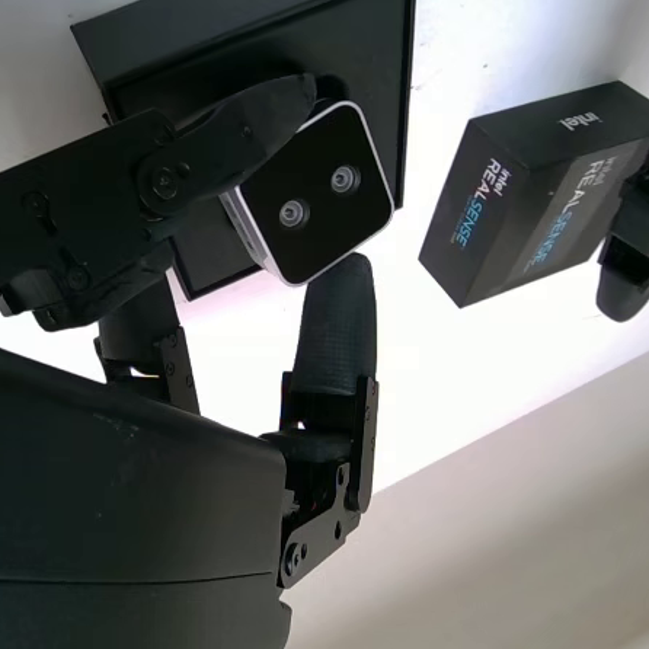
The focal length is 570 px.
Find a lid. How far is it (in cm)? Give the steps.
Pixel: (536, 211)
Edges: (470, 304), (585, 89)
Size in the image = √((585 − 470)² + (304 − 89)²) = 244 px
Real size ≈ 10.8 cm
Distance from the camera = focal length × real size ÷ size in the image = 570 × 10.8 ÷ 244 = 25.2 cm
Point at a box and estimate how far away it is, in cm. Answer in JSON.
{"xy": [351, 24], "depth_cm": 14.5}
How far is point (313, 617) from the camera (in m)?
0.615
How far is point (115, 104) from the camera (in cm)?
13.8
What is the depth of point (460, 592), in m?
0.618
